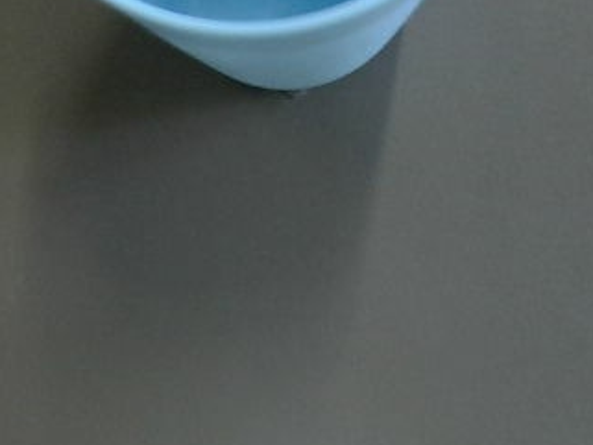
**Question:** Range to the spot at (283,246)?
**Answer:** Approximately 194 millimetres.

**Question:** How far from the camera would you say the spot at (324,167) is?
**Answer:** Approximately 195 millimetres.

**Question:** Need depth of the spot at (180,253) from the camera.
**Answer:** Approximately 196 millimetres.

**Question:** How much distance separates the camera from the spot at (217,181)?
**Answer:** Approximately 196 millimetres.

